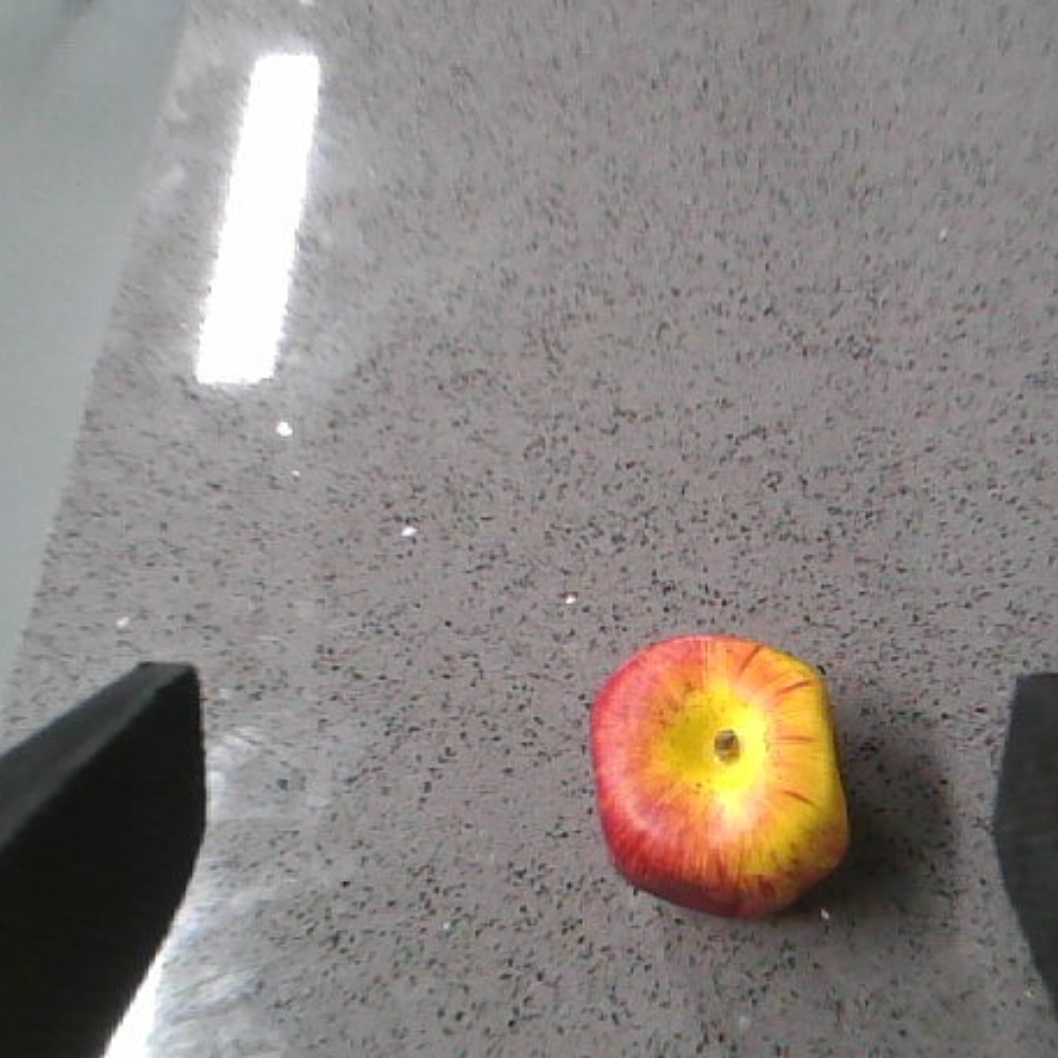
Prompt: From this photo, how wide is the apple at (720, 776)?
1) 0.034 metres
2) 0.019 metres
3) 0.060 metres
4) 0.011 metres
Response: 3

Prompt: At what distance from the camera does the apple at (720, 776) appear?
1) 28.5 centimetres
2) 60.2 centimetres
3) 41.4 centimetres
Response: 1

